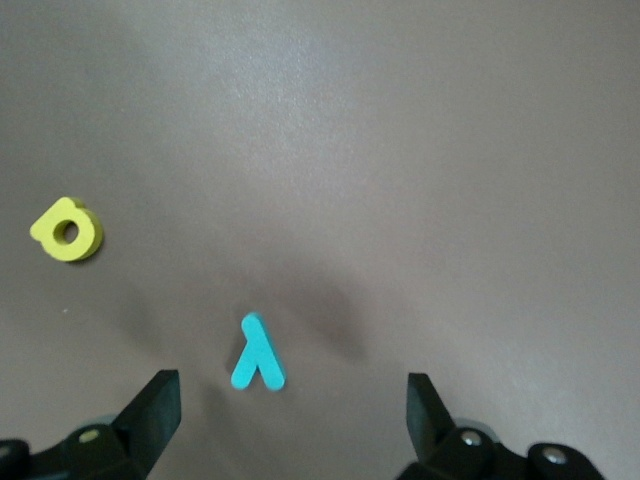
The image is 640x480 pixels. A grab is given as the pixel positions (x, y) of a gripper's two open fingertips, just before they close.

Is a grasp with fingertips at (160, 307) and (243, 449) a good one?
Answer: No

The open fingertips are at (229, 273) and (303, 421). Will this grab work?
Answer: Yes

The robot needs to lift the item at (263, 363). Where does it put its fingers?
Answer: [[191, 315], [326, 398]]

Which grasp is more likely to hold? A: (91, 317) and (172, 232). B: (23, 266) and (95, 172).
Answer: B

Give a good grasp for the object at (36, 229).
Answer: [[38, 267], [110, 197]]

